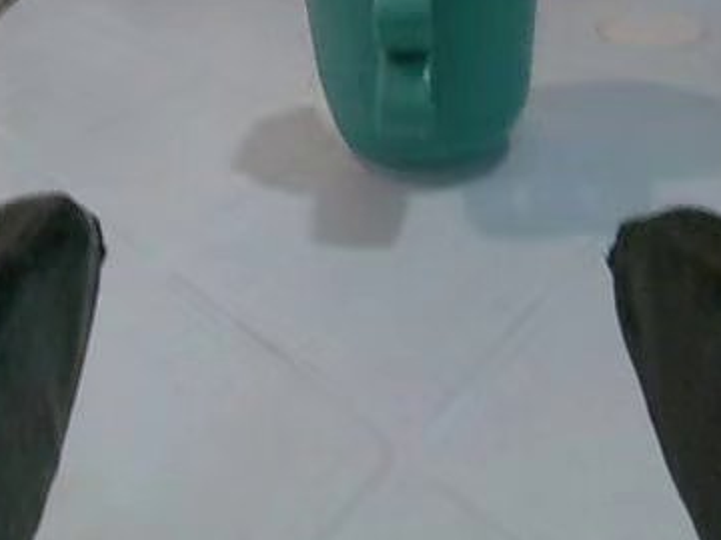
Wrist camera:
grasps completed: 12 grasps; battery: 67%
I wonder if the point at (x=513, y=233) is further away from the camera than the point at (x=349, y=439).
yes
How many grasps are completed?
12 grasps
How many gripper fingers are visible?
Two gripper fingers are visible, one on each side.
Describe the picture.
A green mug with its handle facing the camera stands on a pale surface with faint lines and soft shadows, between two dark gripper fingers.
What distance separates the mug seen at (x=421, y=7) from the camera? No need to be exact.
224 mm
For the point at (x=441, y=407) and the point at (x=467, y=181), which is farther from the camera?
the point at (x=467, y=181)
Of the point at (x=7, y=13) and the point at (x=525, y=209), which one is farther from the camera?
the point at (x=7, y=13)
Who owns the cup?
I can't tell from the photo who owns it.
